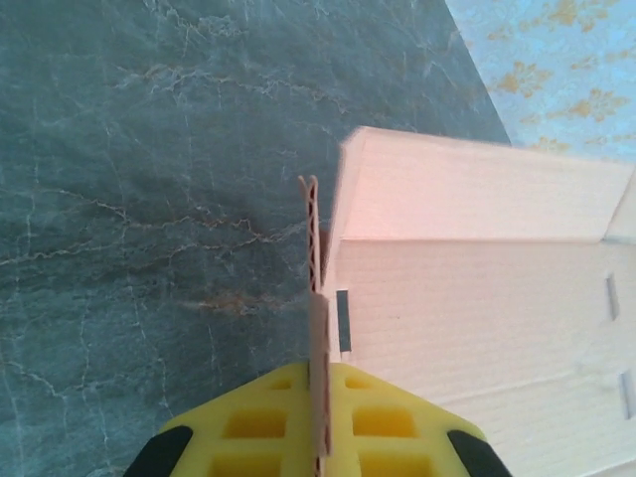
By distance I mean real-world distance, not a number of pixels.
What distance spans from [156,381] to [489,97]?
459mm

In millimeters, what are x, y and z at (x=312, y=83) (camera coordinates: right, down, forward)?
(0, -83, 209)

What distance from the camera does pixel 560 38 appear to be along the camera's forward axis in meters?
0.369

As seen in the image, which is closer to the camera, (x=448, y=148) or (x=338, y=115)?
(x=448, y=148)

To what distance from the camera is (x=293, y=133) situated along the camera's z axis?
198mm

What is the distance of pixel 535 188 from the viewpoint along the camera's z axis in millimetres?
159

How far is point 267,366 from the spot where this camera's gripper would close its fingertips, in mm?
97

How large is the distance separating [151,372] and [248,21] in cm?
15.3

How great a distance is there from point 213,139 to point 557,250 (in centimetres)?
16.3

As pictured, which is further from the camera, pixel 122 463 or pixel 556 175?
pixel 556 175

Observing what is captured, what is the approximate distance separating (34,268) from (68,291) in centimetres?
1.2

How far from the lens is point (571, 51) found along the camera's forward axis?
1.246 ft

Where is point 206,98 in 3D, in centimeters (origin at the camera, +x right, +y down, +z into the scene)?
(-4.3, -5.7, 15.8)

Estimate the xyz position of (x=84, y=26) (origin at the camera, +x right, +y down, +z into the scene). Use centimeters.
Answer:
(-7.3, -6.8, 12.3)

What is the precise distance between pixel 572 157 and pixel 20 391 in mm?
209

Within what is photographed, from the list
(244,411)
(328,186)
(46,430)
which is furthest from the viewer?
(328,186)

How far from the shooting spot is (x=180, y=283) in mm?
150

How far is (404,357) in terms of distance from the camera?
0.469 feet

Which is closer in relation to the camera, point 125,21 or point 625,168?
point 125,21

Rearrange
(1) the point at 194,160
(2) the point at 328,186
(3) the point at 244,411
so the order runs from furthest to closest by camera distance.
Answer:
(2) the point at 328,186 > (1) the point at 194,160 > (3) the point at 244,411

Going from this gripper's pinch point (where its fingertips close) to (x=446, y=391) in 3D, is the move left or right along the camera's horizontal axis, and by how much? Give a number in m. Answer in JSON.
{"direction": "right", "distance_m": 0.049}

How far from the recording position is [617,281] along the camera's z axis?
0.625ft

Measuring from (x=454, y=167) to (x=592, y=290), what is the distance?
0.340 feet

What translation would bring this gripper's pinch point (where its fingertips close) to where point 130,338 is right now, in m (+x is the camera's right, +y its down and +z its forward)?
(-0.065, 0.000, 0.042)

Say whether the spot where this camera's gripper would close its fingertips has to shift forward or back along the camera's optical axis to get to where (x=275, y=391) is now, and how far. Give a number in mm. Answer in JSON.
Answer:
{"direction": "back", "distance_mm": 18}

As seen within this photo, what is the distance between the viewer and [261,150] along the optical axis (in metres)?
0.181

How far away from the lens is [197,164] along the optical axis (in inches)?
6.12
